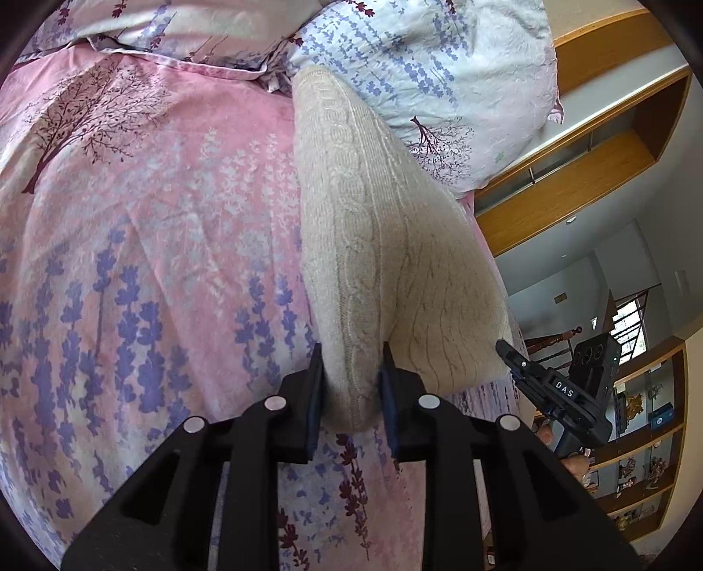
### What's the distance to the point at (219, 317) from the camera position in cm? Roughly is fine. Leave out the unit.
10

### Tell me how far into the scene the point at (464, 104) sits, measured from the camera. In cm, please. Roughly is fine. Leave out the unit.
23

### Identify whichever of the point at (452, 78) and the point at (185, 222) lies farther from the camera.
point at (452, 78)

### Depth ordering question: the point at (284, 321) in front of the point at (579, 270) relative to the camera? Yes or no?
yes

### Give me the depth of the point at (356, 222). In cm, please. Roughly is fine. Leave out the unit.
10

